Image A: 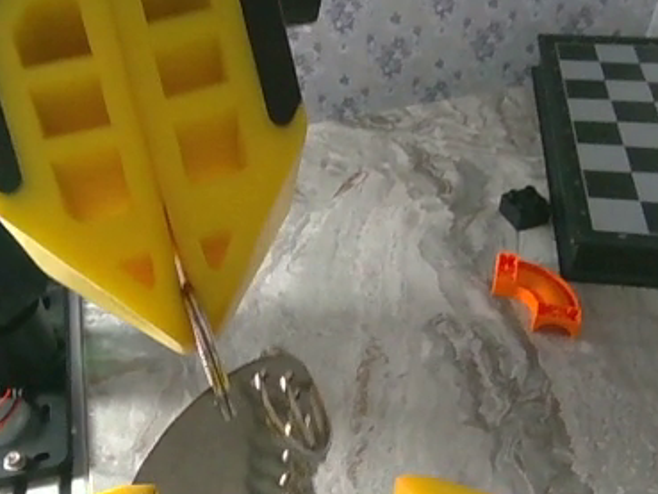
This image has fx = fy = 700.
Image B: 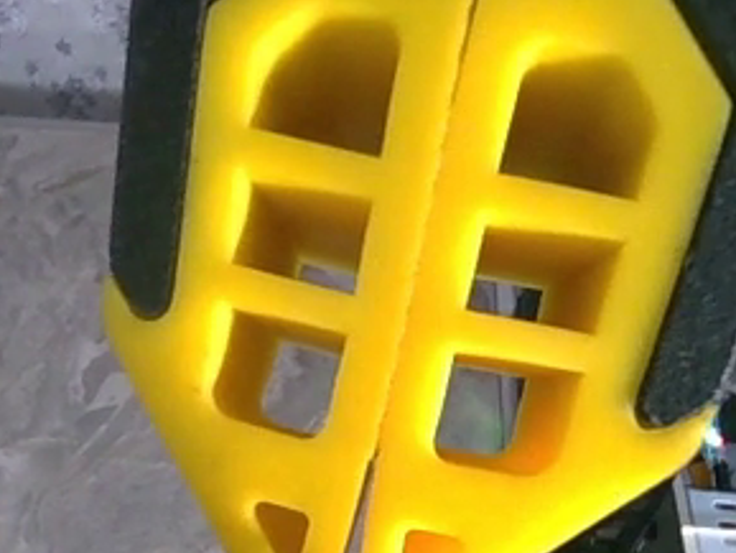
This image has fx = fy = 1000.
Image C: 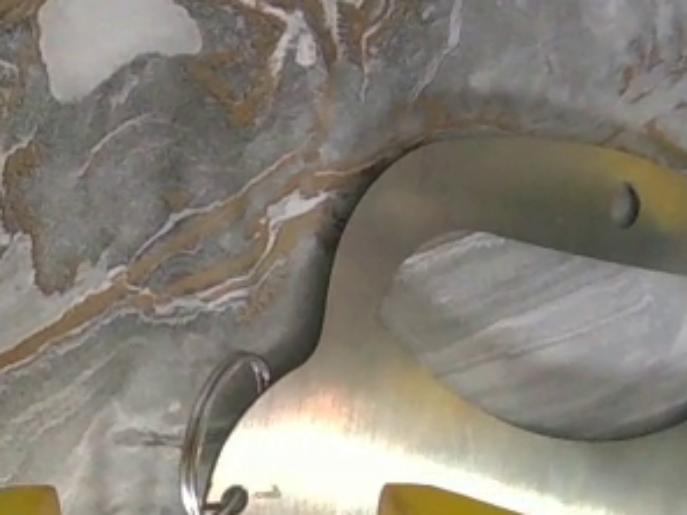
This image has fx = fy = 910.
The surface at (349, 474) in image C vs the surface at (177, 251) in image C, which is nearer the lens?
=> the surface at (177, 251) in image C
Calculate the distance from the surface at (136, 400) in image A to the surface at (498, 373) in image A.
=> ~10.3 inches
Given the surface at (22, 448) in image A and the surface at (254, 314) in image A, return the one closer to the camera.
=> the surface at (22, 448) in image A
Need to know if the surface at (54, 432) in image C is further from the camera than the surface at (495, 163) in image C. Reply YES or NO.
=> NO
